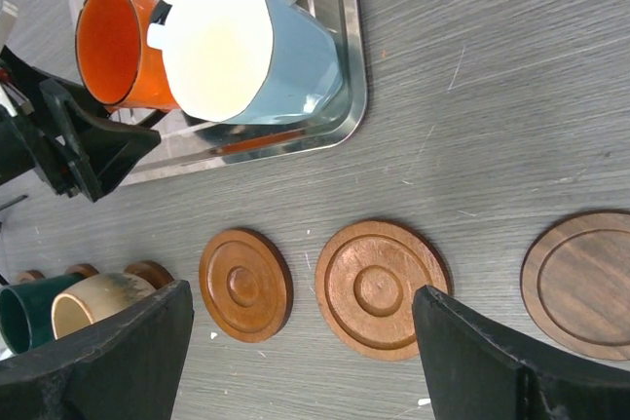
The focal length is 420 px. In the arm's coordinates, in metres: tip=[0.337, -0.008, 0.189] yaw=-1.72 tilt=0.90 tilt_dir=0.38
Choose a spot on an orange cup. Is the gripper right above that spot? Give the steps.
Orange cup: pixel (119, 62)
Going straight down, the gripper lands at: (438, 236)
Offset right in the image ≈ -0.270 m
Offset up in the image ≈ 0.143 m
Image right, in the arm's axes = (cos(yaw), sin(yaw)) = (cos(-1.72), sin(-1.72)) = (-0.149, -0.989)
Image up, in the arm's axes = (-sin(yaw), cos(yaw)) = (0.989, -0.149)
Move = offset right * image right + offset up * image up = -0.270 * (-0.149, -0.989) + 0.143 * (0.989, -0.149) = (0.182, 0.246) m
Target = tip + move = (0.337, -0.008) + (0.182, 0.246) = (0.519, 0.238) m
Distance to move = sqrt(0.182^2 + 0.246^2) = 0.306 m
Lined up (within 0.02 m)? 0.306 >= 0.02, so no
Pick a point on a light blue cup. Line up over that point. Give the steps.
Light blue cup: pixel (302, 80)
Going straight down, the gripper lands at: (438, 236)
Offset right in the image ≈ -0.066 m
Offset up in the image ≈ 0.099 m
Image right, in the arm's axes = (cos(yaw), sin(yaw)) = (cos(-1.72), sin(-1.72)) = (-0.149, -0.989)
Image up, in the arm's axes = (-sin(yaw), cos(yaw)) = (0.989, -0.149)
Move = offset right * image right + offset up * image up = -0.066 * (-0.149, -0.989) + 0.099 * (0.989, -0.149) = (0.108, 0.051) m
Target = tip + move = (0.337, -0.008) + (0.108, 0.051) = (0.445, 0.043) m
Distance to move = sqrt(0.108^2 + 0.051^2) = 0.119 m
Already lined up (within 0.02 m)? 0.119 >= 0.02, so no
